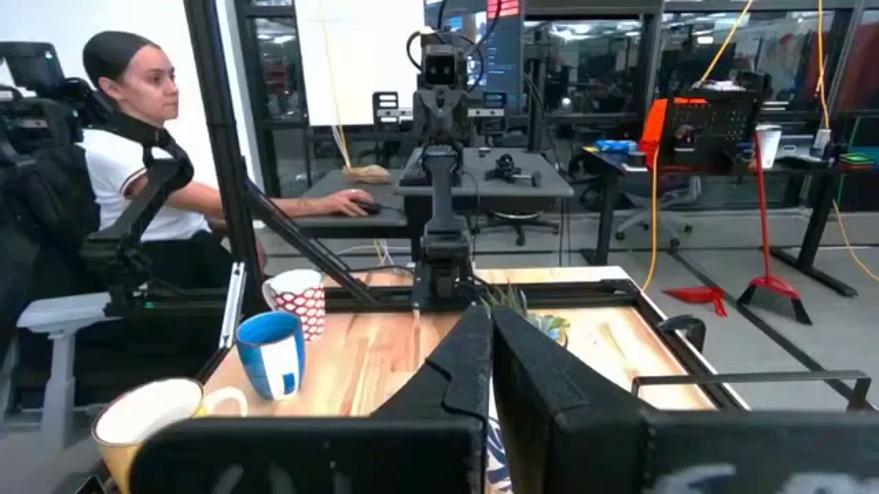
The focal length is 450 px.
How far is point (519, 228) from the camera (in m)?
3.54
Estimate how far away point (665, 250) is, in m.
3.32
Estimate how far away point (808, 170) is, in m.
2.35
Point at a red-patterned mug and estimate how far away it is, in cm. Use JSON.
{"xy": [294, 288], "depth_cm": 71.0}
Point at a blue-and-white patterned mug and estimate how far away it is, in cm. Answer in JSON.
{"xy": [269, 340], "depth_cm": 62.4}
